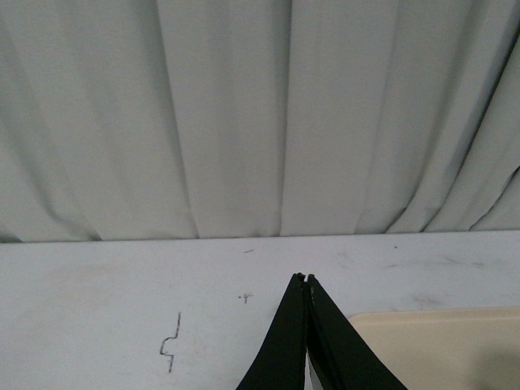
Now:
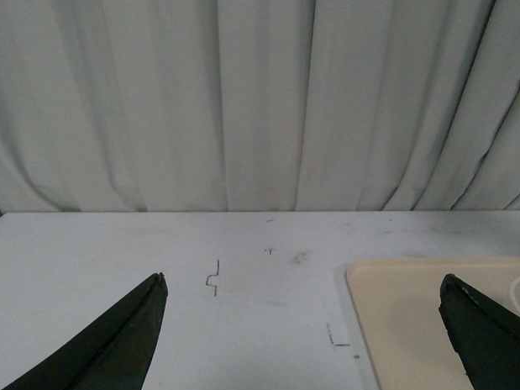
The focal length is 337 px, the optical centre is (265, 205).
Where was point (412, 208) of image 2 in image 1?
[422, 230]
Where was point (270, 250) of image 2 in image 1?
[246, 296]
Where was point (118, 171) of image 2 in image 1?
[54, 198]
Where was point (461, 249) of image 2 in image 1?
[486, 289]
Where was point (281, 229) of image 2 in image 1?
[261, 264]
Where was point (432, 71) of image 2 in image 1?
[456, 64]
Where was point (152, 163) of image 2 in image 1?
[94, 188]
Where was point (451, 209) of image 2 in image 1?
[470, 230]
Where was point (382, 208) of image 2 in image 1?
[386, 231]
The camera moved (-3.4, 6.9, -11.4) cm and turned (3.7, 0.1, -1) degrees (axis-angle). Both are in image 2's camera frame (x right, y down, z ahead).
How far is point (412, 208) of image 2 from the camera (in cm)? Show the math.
Match in image 1: (422, 230)
Lens distortion: small
Without the rotation = (422, 230) rotated by (-3.7, -0.1, 1) degrees = (422, 255)
Disparity in y = 255 - 208 = 47 px
Pixels from centre = 255 - 205 = 50 px
Depth = (focal length × move down - pixels from centre × move ahead) / disparity = (337 × 6.9 - 50 × (-11.4)) / 47 = (2325.3 - (-570)) / 47 = 2895.3 / 47 = 61.6 cm
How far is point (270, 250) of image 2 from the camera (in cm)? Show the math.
Match in image 1: (246, 296)
Lens distortion: small
Without the rotation = (246, 296) rotated by (-3.7, -0.1, 1) degrees = (243, 319)
Disparity in y = 319 - 250 = 69 px
Pixels from centre = 319 - 205 = 114 px
Depth = (focal length × move down - pixels from centre × move ahead) / disparity = (337 × 6.9 - 114 × (-11.4)) / 69 = (2325.3 - (-1299.6)) / 69 = 3624.9 / 69 = 52.5 cm
